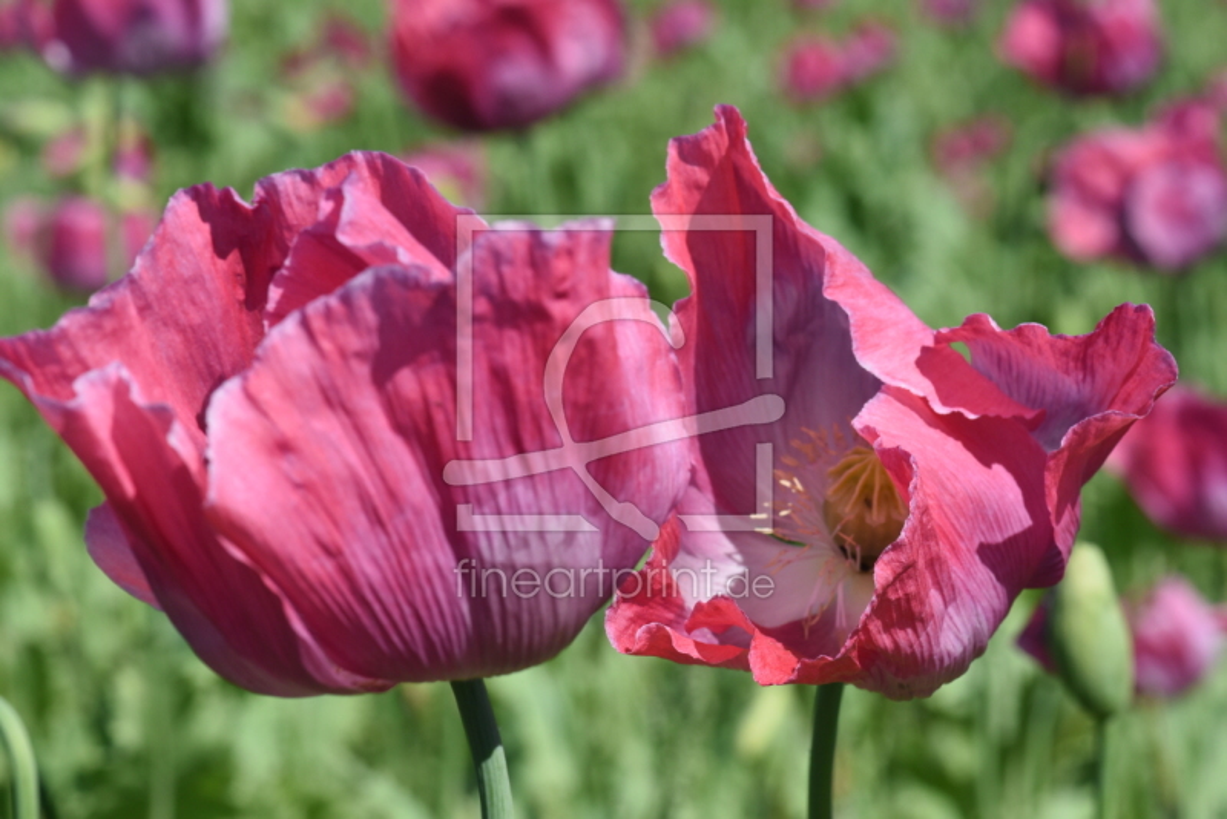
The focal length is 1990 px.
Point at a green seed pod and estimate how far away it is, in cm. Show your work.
Pixel: (1091, 635)
Endpoints: (1077, 545), (1105, 718)
Apparent span = sqrt((1105 - 1077)^2 + (718 - 545)^2) = 175 px
Real span ≈ 3.1 cm
Distance = focal length * real span / apparent span = 1990 * 3.1 / 175 = 35.3 cm
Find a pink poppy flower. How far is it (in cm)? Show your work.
Pixel: (859, 453)
Endpoints: (684, 140), (974, 655)
Apparent span = sqrt((974 - 684)^2 + (655 - 140)^2) = 591 px
Real span ≈ 8.9 cm
Distance = focal length * real span / apparent span = 1990 * 8.9 / 591 = 30.0 cm
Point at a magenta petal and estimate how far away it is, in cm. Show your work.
Pixel: (393, 445)
Endpoints: (269, 574), (646, 325)
Apparent span = sqrt((646 - 269)^2 + (574 - 325)^2) = 452 px
Real span ≈ 5.9 cm
Distance = focal length * real span / apparent span = 1990 * 5.9 / 452 = 26.0 cm
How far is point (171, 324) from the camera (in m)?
0.282
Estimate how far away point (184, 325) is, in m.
0.283
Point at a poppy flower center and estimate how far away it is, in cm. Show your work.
Pixel: (862, 506)
Endpoints: (856, 447), (868, 566)
Apparent span = sqrt((868 - 856)^2 + (566 - 447)^2) = 120 px
Real span ≈ 1.9 cm
Distance = focal length * real span / apparent span = 1990 * 1.9 / 120 = 31.5 cm
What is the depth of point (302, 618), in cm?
26.5
